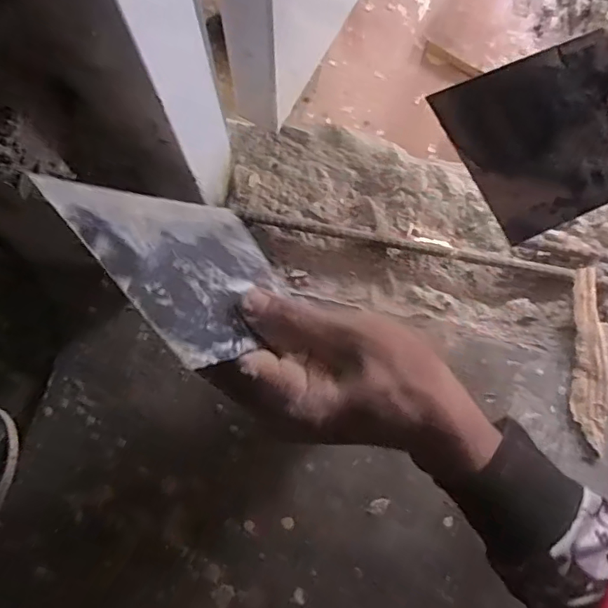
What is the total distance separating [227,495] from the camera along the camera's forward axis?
0.414m

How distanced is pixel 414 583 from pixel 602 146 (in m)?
0.338

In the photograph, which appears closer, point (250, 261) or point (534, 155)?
point (250, 261)

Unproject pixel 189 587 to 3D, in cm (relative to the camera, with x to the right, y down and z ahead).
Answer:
(-8.7, 21.5, 40.2)

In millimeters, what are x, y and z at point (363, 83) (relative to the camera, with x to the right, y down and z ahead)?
(89, -330, 785)

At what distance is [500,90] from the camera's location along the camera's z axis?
31.7cm

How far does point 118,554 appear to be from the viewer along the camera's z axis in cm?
40.4

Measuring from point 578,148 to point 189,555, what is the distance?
40.1 centimetres

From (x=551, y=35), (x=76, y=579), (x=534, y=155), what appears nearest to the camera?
(x=534, y=155)

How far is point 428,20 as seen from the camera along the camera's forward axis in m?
0.786

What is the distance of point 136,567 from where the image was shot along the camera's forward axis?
0.403m

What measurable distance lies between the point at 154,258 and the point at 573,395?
0.356 metres

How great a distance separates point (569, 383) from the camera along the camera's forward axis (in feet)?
1.404

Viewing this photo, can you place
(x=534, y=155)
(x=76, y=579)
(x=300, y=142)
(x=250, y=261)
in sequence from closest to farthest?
(x=250, y=261), (x=534, y=155), (x=76, y=579), (x=300, y=142)

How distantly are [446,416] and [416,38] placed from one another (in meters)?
0.713

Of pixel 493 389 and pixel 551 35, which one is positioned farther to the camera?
pixel 551 35

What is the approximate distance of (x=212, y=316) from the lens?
9.42 inches

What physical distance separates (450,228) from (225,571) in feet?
1.112

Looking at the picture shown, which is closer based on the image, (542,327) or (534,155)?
(534,155)

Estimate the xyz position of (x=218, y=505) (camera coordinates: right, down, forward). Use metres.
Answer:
(-0.067, 0.158, 0.413)

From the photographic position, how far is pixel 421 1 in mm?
806

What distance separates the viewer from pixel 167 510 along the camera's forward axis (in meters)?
0.410

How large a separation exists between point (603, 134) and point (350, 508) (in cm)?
31.8
